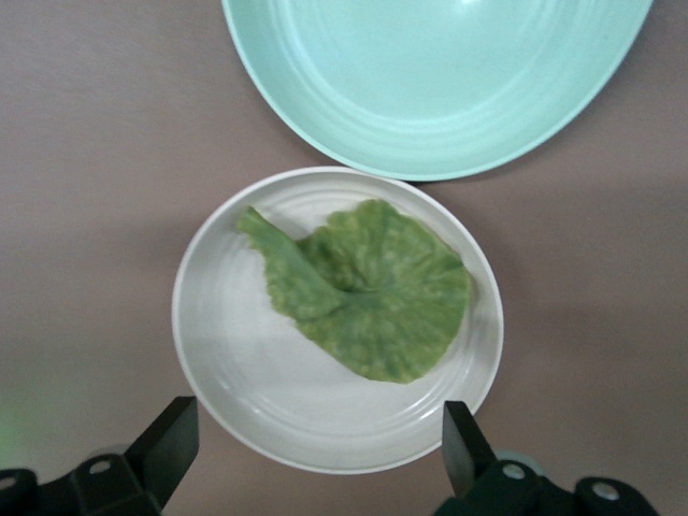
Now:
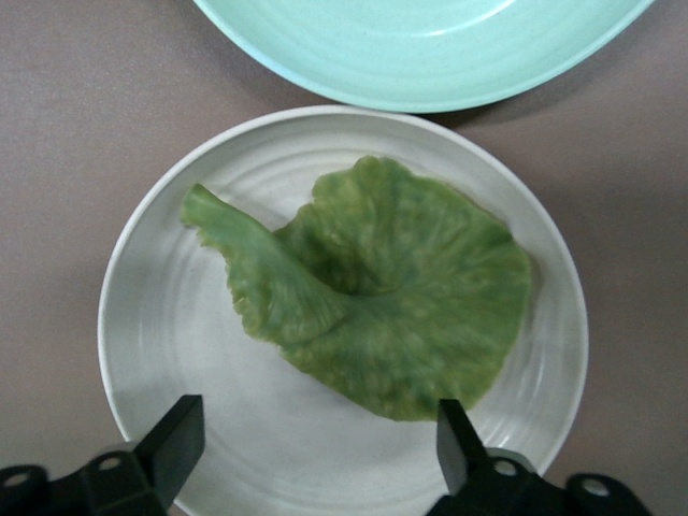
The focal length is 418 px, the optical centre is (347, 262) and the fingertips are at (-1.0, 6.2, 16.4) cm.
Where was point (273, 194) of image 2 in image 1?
[300, 214]
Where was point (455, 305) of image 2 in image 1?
[418, 306]
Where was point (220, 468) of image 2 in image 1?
[245, 399]
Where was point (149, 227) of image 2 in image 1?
[215, 231]
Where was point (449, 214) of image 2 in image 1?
[421, 243]
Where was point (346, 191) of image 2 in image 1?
[350, 224]
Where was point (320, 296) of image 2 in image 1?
[325, 291]
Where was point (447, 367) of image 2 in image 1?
[409, 346]
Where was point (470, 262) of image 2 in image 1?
[431, 278]
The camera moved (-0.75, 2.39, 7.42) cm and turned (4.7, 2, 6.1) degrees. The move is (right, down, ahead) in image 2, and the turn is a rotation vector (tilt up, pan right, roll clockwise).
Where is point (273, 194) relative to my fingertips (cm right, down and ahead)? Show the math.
Same point in image 1: (300, 214)
Lens distortion: small
Corrected for the turn = (300, 214) rotated by (-4.7, -2, -6.1) degrees = (282, 254)
Parallax in y = 254 - 194 = 60 px
Pixels from centre = 254 - 262 = -8 px
Depth = (focal length * move down - pixels from centre * move ahead) / parallax = (418 * 2.39 - (-8) * 7.42) / 60 = (999.02 - (-59.36)) / 60 = 1058.38 / 60 = 17.6 cm
Right of the camera = (x - centre x) * depth / focal length = (273 - 347) * 17.6 / 418 = -3.1 cm
Down from the camera = (y - centre y) * depth / focal length = (194 - 262) * 17.6 / 418 = -2.9 cm
From the fingertips = (right, down, depth) - fingertips = (-3.1, -2.9, 17.6) - (-1.0, 6.2, 16.4) = (-2.1, -9.1, 1.2) cm
Between the fingers? no
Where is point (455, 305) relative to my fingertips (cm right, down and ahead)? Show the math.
Same point in image 1: (418, 306)
Lens distortion: small
Corrected for the turn = (418, 306) rotated by (-4.7, -2, -6.1) degrees = (410, 334)
Parallax in x = 410 - 455 = -45 px
Pixels from centre = 410 - 347 = 63 px
Depth = (focal length * move right - pixels from centre * move ahead) / parallax = (418 * (-0.75) - 63 * 7.42) / (-45) = (-313.5 - 467.46) / (-45) = -780.96 / (-45) = 17.4 cm
Right of the camera = (x - centre x) * depth / focal length = (455 - 347) * 17.4 / 418 = 4.5 cm
Down from the camera = (y - centre y) * depth / focal length = (305 - 262) * 17.4 / 418 = 1.8 cm
From the fingertips = (right, down, depth) - fingertips = (4.5, 1.8, 17.4) - (-1.0, 6.2, 16.4) = (5.5, -4.4, 1.0) cm
Between the fingers? no
